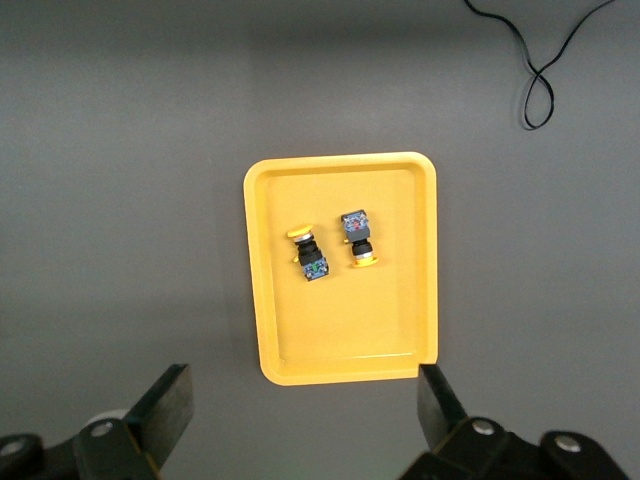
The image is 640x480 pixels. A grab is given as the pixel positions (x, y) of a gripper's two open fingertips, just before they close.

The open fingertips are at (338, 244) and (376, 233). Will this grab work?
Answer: Yes

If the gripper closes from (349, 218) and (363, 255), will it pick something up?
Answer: No

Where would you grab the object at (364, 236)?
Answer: [[337, 241], [376, 232]]

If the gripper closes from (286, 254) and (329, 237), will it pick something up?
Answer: Yes

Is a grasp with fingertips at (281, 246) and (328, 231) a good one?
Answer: Yes

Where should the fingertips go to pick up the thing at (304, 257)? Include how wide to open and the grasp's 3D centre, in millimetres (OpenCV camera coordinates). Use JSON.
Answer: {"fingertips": [[292, 256], [327, 244]], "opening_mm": 53, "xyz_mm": [-19, 13, 568]}

